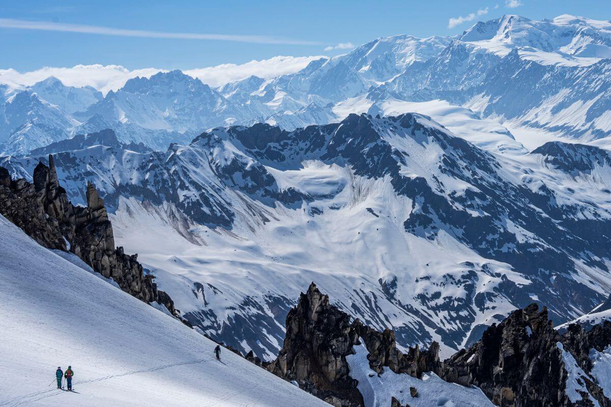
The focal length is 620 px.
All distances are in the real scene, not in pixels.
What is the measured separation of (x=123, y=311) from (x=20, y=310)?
14.9m

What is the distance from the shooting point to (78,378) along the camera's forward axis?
54562 mm

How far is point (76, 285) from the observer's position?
7981cm

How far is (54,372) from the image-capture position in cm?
5356

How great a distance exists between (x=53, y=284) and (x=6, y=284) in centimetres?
618

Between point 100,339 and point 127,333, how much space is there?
18.3 ft

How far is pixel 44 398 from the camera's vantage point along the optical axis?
4828 centimetres

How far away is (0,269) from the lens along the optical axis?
74.4 meters

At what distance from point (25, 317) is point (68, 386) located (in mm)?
18359

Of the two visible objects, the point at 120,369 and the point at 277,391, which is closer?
the point at 120,369

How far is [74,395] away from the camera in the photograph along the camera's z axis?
5056 cm

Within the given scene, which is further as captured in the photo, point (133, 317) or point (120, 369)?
point (133, 317)

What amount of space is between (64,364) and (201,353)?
23.4m

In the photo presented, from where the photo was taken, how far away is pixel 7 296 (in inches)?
2724

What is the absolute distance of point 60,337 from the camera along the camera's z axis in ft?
211

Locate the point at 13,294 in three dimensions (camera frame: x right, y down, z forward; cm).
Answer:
(-3300, 1033, 7012)

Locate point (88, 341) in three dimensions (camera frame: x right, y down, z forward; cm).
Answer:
(-2297, 1457, 6562)

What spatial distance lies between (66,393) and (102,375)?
7.16 m

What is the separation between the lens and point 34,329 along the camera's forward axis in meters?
63.6

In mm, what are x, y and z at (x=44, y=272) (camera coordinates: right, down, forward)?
(-32934, 8772, 78312)
